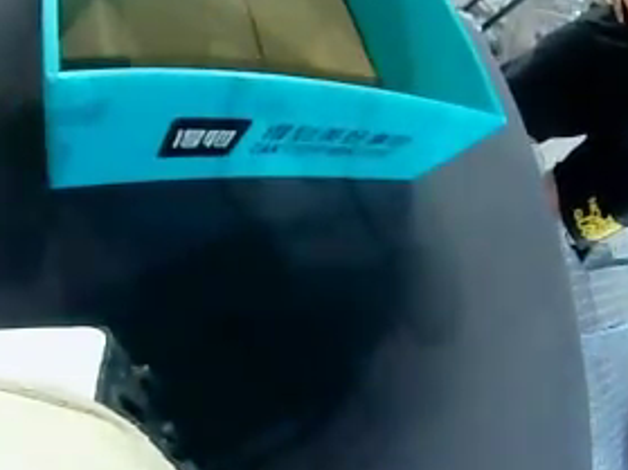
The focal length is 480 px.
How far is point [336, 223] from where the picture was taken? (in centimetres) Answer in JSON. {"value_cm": 44.3}
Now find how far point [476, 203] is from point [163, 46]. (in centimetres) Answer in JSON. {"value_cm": 39.5}
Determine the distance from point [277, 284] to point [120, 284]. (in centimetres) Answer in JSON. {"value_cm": 13.0}
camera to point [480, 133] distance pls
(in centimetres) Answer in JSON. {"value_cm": 41.9}
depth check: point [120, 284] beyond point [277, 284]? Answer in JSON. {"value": false}
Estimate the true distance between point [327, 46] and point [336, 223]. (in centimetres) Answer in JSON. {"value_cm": 21.8}
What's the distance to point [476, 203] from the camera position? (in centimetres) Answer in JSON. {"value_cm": 56.7}
